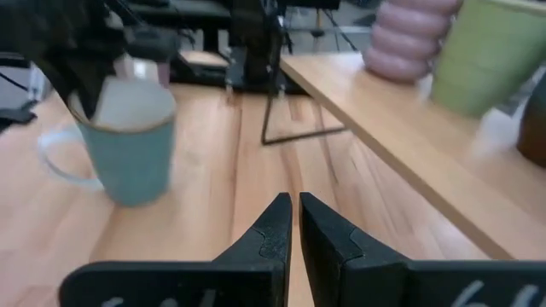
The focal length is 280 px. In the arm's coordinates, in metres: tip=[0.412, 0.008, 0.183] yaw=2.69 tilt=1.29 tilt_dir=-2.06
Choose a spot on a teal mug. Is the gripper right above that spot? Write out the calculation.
Teal mug: at (125, 136)
Going straight down, the gripper lands: below the image
Error right in the image ≈ -0.135 m
Error up in the image ≈ 0.137 m
Image right, in the arm's axes = (cos(yaw), sin(yaw)) = (cos(2.69), sin(2.69)) = (-0.900, 0.436)
Image up, in the arm's axes = (-sin(yaw), cos(yaw)) = (-0.436, -0.900)
Move = error right · image right + error up · image up = -0.135 · (-0.900, 0.436) + 0.137 · (-0.436, -0.900) = (0.062, -0.182) m
Goal = tip + move = (0.412, 0.008) + (0.062, -0.182) = (0.474, -0.174) m
Length of the move = √(0.062² + (-0.182)²) = 0.192 m
Lined up (within 0.02 m)? 0.192 ≥ 0.02, so no
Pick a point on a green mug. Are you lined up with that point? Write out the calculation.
Green mug: at (493, 51)
Going straight down, the gripper lands: below the image
Error right in the image ≈ 0.182 m
Error up in the image ≈ 0.172 m
Image right, in the arm's axes = (cos(yaw), sin(yaw)) = (cos(2.69), sin(2.69)) = (-0.900, 0.436)
Image up, in the arm's axes = (-sin(yaw), cos(yaw)) = (-0.436, -0.900)
Move = error right · image right + error up · image up = 0.182 · (-0.900, 0.436) + 0.172 · (-0.436, -0.900) = (-0.239, -0.075) m
Goal = tip + move = (0.412, 0.008) + (-0.239, -0.075) = (0.173, -0.067) m
Length of the move = √((-0.239)² + (-0.075)²) = 0.250 m
Lined up (within 0.02 m)? 0.250 ≥ 0.02, so no
